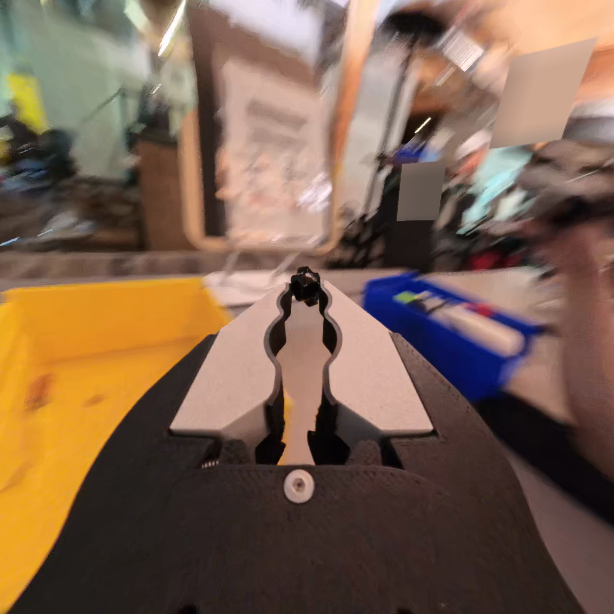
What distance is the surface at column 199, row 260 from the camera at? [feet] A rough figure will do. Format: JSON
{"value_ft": 9}

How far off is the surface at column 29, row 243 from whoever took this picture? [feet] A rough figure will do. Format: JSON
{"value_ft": 8}

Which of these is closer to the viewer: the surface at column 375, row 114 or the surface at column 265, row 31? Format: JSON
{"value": "surface at column 265, row 31"}

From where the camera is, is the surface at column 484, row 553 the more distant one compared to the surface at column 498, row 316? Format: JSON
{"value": false}

